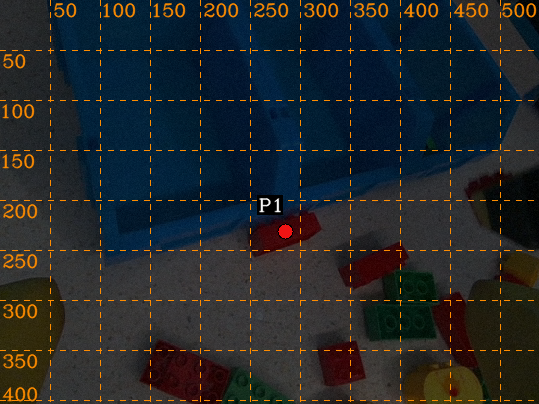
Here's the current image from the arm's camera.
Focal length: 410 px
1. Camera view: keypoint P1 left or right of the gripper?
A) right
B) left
A
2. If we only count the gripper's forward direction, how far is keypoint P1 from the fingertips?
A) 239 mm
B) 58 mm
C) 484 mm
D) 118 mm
A
